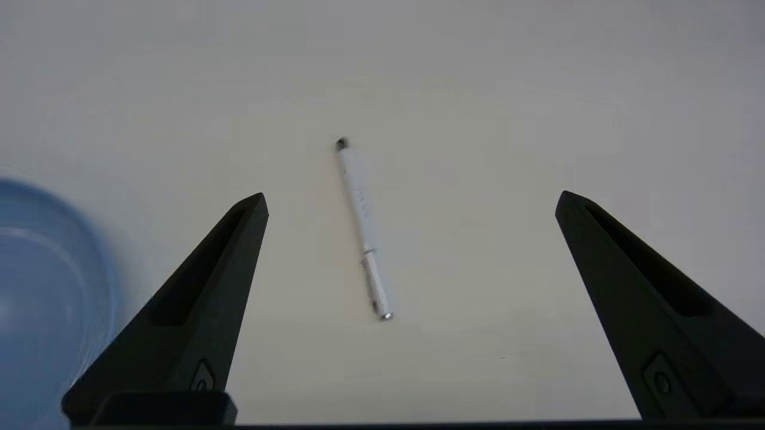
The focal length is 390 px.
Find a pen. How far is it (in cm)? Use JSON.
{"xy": [351, 175], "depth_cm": 30.1}
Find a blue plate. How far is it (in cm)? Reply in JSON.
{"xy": [57, 273], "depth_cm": 24.8}
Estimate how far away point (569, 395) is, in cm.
26.2
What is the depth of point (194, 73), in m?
0.318
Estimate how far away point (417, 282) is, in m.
0.278
